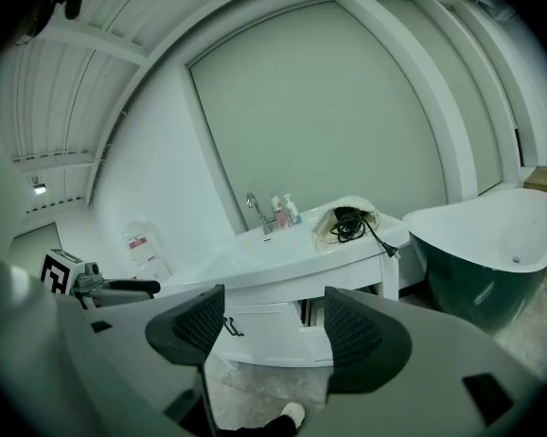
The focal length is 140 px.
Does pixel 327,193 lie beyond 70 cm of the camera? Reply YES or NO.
YES
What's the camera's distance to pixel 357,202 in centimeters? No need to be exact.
43
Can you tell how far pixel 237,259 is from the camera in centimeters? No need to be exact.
74
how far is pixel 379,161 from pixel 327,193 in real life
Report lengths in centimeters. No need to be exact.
41
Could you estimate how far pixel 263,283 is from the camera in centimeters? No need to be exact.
40
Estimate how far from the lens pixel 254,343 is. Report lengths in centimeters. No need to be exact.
54
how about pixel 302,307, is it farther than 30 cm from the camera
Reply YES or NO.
YES
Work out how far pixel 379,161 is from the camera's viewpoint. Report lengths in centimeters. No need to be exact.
77
